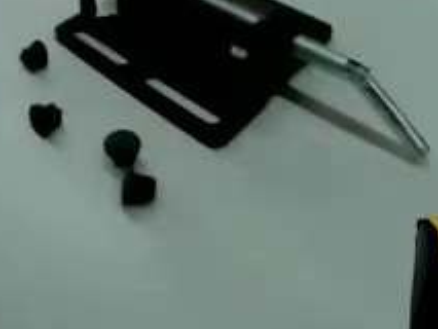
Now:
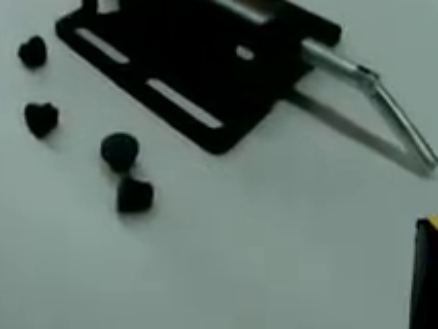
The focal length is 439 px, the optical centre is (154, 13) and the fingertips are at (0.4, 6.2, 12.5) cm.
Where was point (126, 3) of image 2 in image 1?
[123, 6]
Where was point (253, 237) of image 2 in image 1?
[253, 227]
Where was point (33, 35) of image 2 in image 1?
[35, 40]
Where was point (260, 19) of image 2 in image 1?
[253, 19]
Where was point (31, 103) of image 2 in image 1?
[35, 104]
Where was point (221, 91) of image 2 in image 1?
[217, 88]
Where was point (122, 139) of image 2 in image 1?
[125, 136]
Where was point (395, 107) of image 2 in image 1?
[386, 99]
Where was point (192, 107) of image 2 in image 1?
[190, 104]
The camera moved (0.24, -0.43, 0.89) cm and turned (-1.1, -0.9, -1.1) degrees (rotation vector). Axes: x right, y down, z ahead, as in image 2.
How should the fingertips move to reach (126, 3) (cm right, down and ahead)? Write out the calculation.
Match in image 1: (123, 6)
Lens distortion: small
Corrected for the turn = (123, 6) rotated by (1.1, 0.9, 1.1) degrees = (130, -3)
Parallax in y = -3 - 3 = -6 px, too small to triangulate
Depth ≈ 26.9 cm
Right of the camera = (x - centre x) × depth / focal length = (126 - 154) × 26.9 / 439 = -1.7 cm
Down from the camera = (y - centre y) × depth / focal length = (3 - 13) × 26.9 / 439 = -0.6 cm
Offset = (right, down, depth) - fingertips = (-1.7, -0.6, 26.9) - (0.4, 6.2, 12.5) = (-2.1, -6.8, 14.4) cm
Is that point where the fingertips would close? no
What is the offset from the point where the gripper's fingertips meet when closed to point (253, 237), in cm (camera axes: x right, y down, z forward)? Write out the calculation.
Match in image 1: (253, 227)
Lens distortion: too large to triangulate
Depth ≈ 17.5 cm
Right of the camera ≈ 4.4 cm
Down from the camera ≈ 10.0 cm
Offset = (right, down, depth) - fingertips = (4.4, 10.0, 17.5) - (0.4, 6.2, 12.5) = (4.0, 3.8, 5.0) cm
Is that point where the fingertips would close? no
